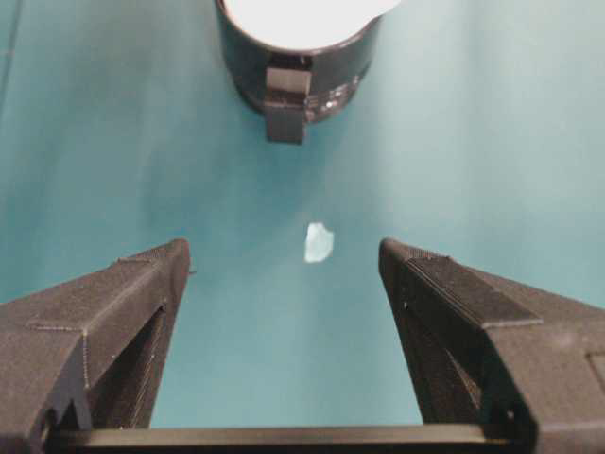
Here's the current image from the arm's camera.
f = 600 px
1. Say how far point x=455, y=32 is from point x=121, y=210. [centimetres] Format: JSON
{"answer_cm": 19.0}
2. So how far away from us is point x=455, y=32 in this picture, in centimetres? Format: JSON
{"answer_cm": 30.9}
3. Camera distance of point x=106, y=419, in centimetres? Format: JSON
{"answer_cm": 11.7}
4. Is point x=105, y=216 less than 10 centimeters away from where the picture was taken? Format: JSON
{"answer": false}
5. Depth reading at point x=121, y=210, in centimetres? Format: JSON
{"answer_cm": 27.4}
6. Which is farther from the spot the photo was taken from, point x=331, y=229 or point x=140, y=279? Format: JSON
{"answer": "point x=331, y=229"}
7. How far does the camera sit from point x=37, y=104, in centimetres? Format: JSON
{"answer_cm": 29.1}
